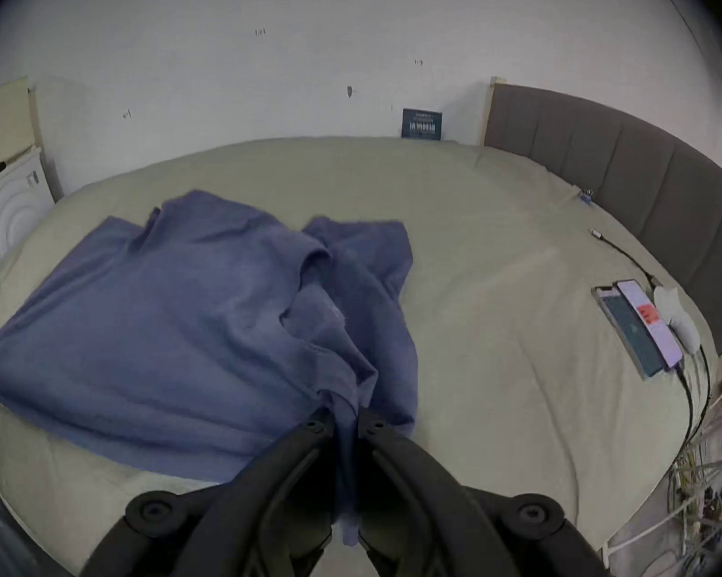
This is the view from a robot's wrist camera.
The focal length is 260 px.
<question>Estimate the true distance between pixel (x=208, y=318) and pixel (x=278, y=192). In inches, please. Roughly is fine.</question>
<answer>around 11 inches</answer>
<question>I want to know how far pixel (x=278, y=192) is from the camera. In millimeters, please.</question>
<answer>around 379 millimeters</answer>
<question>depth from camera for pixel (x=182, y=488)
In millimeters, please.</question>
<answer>around 96 millimeters</answer>
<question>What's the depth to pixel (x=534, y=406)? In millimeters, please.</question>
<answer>around 150 millimeters</answer>
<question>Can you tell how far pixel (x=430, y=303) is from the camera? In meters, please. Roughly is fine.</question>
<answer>around 0.22 meters</answer>
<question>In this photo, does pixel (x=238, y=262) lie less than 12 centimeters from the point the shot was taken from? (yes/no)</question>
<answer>no</answer>
